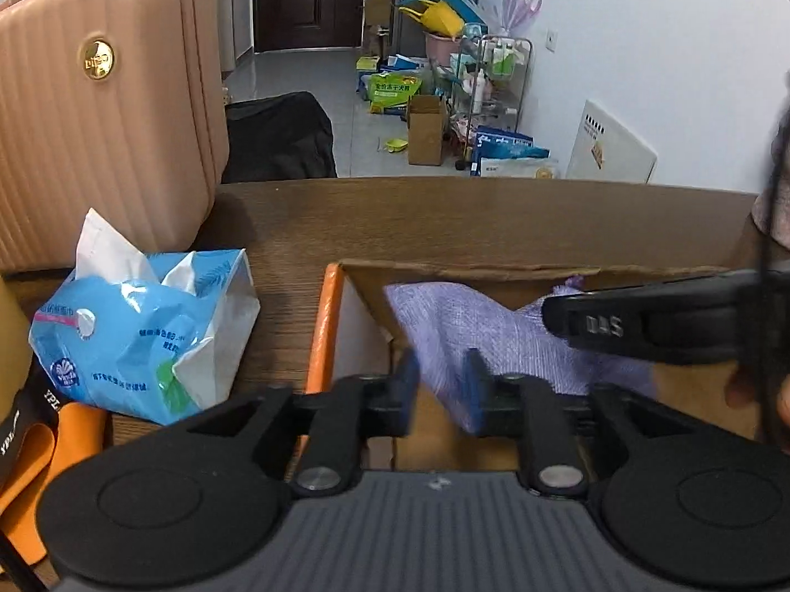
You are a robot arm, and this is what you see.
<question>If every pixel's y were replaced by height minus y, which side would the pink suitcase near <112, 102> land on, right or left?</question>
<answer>Left</answer>
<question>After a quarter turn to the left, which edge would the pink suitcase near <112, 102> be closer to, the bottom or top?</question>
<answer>Bottom</answer>
